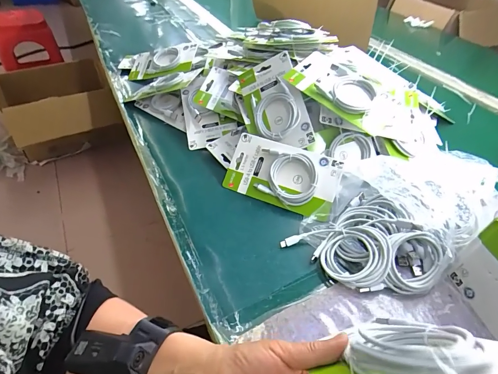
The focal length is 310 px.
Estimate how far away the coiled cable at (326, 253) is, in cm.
42.1
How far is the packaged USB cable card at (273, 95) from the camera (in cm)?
54.3
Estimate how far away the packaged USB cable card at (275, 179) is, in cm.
50.5
